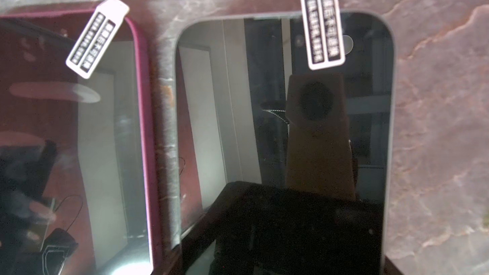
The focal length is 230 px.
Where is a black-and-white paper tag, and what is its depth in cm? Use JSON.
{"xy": [96, 38], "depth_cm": 8.5}
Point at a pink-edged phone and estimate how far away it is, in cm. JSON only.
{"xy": [60, 130], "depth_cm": 8.7}
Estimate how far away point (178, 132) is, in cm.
9.3
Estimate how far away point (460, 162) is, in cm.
9.7
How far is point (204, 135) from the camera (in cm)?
9.0
